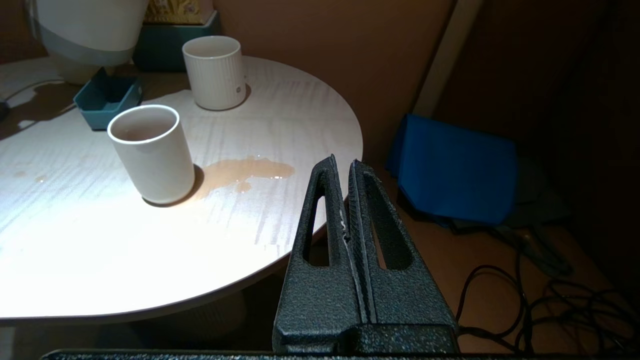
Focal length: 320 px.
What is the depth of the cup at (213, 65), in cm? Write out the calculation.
Physical size ≈ 12.9 cm
Edges: (209, 36), (219, 109)
Size in the image = √((219 - 209)² + (109 - 36)²) = 74 px
Depth = focal length × physical size / size in the image = 320 × 12.9 / 74 = 55.8 cm
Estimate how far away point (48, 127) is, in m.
0.498
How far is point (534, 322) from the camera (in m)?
0.586
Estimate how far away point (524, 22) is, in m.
0.643
